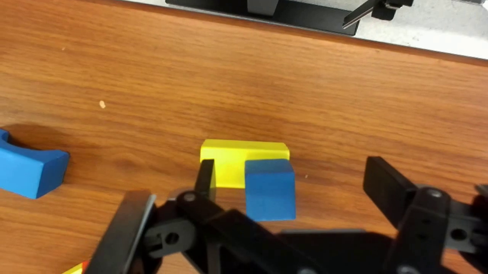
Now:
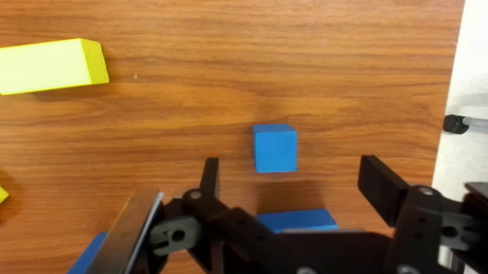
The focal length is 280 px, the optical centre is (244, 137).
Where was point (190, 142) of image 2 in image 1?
hidden
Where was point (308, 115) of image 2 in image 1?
hidden
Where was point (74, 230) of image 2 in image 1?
out of view
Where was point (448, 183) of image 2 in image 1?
hidden
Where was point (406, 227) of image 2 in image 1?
on the gripper
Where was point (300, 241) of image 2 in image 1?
on the gripper
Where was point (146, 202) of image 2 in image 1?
on the gripper
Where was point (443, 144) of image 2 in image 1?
hidden
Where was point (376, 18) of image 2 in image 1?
out of view
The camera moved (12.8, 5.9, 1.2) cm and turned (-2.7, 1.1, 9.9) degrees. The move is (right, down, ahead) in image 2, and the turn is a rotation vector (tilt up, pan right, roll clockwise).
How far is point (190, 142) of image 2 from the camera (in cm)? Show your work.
Match in image 1: hidden, so can't triangulate
Depth ~ 22.7 cm
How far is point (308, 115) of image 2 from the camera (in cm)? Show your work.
Match in image 1: hidden, so can't triangulate
Depth ~ 22.3 cm
